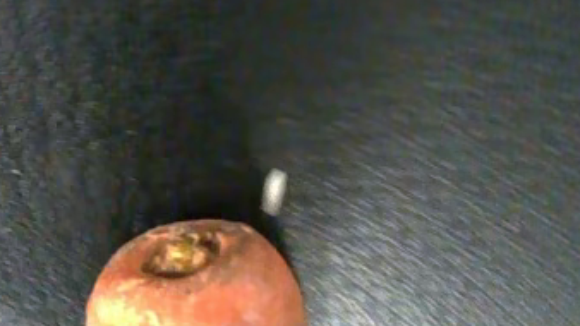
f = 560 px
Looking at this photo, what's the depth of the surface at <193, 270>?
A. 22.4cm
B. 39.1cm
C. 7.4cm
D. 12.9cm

C.

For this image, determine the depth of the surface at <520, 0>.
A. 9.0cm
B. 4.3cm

A.

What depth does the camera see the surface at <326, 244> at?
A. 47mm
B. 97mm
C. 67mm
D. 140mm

B.

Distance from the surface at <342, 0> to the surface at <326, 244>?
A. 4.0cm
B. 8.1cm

A.

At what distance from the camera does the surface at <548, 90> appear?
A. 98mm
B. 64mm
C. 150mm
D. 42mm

A.

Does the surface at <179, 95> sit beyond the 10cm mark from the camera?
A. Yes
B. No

B.

